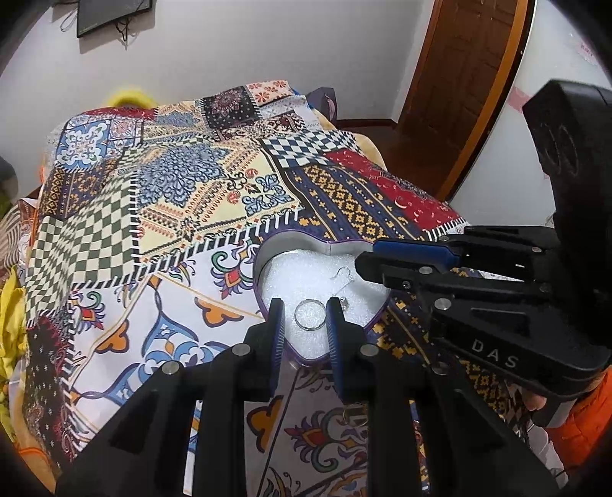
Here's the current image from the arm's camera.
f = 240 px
Point (x=145, y=153) is at a depth of 310 mm.
The actual distance between point (x=329, y=217) and point (x=139, y=121) is close to 545 mm.
Point (x=139, y=121) and point (x=329, y=217) differ in depth, and the closer of them is point (x=329, y=217).
The camera is separated from point (x=289, y=103) by 551 mm.
Point (x=221, y=122) lies at a distance from point (x=383, y=319) of about 605 mm.
The Euclidean distance from point (x=367, y=358) to point (x=145, y=153) measures 428 mm.
